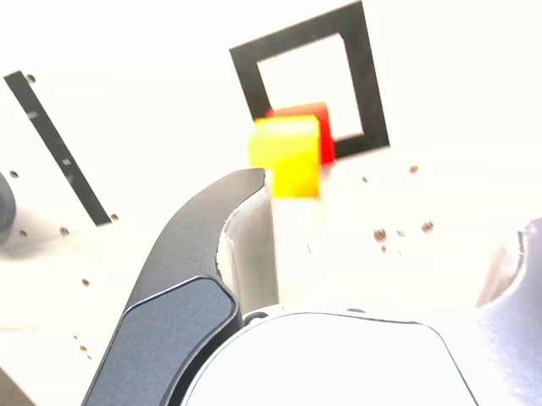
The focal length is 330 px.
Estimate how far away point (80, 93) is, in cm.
27.2
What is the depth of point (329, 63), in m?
0.234
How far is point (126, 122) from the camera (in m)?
0.277
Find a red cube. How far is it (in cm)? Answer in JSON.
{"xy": [315, 109], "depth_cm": 21.3}
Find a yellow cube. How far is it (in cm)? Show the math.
Location: (284, 143)
Opposite edges: (250, 156), (319, 156)
Size in pixels = 319 − 250 = 69 px
True size ≈ 3.9 cm
Depth = focal length × true size ÷ size in pixels = 330 × 3.9 ÷ 69 = 18.7 cm
